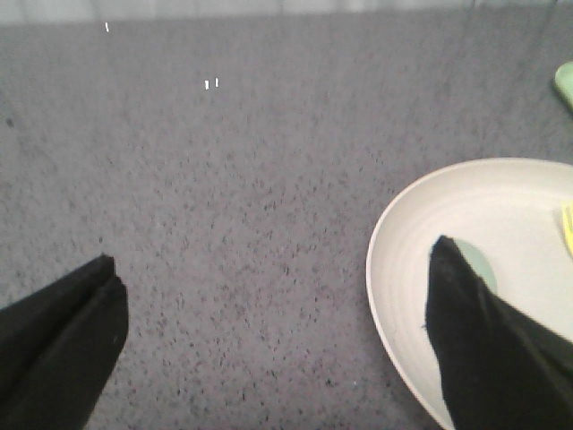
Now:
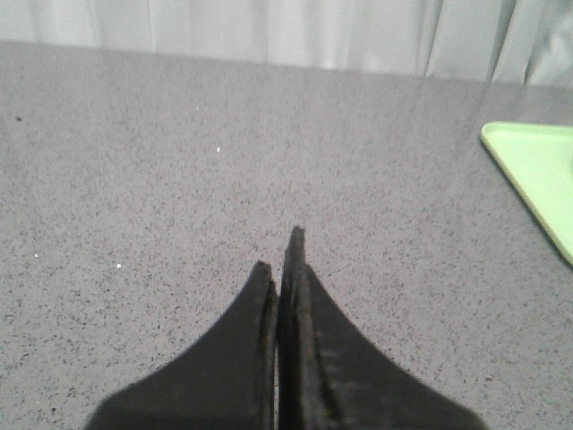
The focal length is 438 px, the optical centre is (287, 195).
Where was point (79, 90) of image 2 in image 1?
[73, 78]
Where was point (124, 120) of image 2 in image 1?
[124, 110]
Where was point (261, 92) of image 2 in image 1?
[279, 54]
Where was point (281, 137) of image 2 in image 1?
[306, 112]
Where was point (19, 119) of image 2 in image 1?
[10, 123]
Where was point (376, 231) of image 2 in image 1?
hidden
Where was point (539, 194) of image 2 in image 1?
out of view
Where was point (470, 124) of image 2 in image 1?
[538, 65]
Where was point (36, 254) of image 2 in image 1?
hidden
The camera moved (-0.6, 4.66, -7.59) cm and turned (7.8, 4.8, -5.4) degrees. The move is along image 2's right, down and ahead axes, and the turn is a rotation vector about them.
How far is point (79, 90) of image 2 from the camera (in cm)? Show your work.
In image 1: (73, 78)
Lens distortion: small
Corrected for the turn = (73, 78) rotated by (-7.8, -4.8, 5.4) degrees = (43, 115)
Disparity in x = 43 − 79 = -36 px
Pixels from centre = 43 − 287 = -244 px
Depth = (focal length × move right − pixels from centre × move ahead) / disparity = (438 × (-0.6) − (-244) × (-7.59)) / (-36) = (-262.8 − 1851.96) / (-36) = -2114.76 / (-36) = 58.7 cm
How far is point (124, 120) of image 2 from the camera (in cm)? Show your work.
In image 1: (124, 110)
Lens distortion: small
Corrected for the turn = (124, 110) rotated by (-7.8, -4.8, 5.4) degrees = (91, 152)
Disparity in x = 91 − 124 = -33 px
Pixels from centre = 91 − 287 = -196 px
Depth = (focal length × move right − pixels from centre × move ahead) / disparity = (438 × (-0.6) − (-196) × (-7.59)) / (-33) = (-262.8 − 1487.64) / (-33) = -1750.44 / (-33) = 53.0 cm
